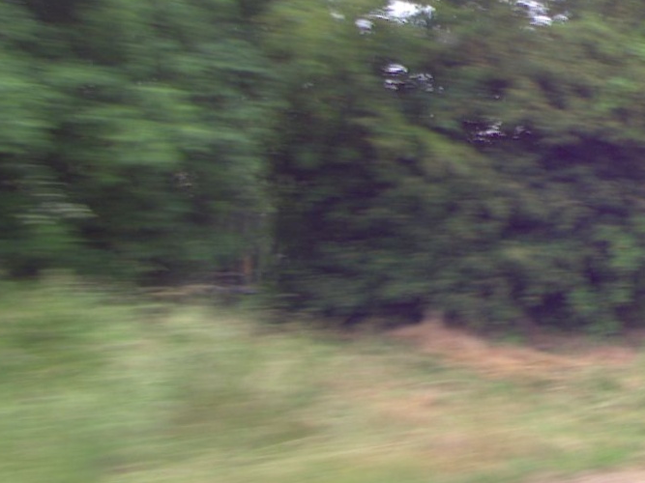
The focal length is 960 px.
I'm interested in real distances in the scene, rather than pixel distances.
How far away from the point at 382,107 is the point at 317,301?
6.83 feet

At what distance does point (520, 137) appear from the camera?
10182mm

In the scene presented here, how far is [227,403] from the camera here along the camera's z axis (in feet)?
20.8

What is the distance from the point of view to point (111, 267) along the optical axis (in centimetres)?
904

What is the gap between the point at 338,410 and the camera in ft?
20.5

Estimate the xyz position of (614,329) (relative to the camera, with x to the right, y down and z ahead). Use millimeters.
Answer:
(3205, 946, 10253)

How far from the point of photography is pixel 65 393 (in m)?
6.46

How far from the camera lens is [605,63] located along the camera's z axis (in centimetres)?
975

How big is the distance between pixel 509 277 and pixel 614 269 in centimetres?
131

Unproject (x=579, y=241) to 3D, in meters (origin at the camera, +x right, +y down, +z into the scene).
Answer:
(2.75, 0.00, 10.08)

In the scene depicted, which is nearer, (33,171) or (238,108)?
(33,171)

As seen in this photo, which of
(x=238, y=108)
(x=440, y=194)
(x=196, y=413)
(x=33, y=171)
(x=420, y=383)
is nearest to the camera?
(x=196, y=413)

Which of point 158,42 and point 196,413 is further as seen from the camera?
point 158,42

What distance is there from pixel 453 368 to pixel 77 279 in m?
3.30

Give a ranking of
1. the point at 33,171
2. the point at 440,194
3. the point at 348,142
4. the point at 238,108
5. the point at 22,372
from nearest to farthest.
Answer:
the point at 22,372
the point at 33,171
the point at 238,108
the point at 440,194
the point at 348,142

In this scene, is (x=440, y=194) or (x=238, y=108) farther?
(x=440, y=194)

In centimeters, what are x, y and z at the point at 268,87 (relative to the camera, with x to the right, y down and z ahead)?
(-48, -145, 979)

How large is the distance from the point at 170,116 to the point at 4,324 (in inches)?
81.1

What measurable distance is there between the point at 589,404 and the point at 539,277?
227 centimetres

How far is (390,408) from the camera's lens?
7090mm

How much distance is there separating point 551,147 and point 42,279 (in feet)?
17.0

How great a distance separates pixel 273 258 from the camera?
11.3m

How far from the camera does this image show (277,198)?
1110 centimetres
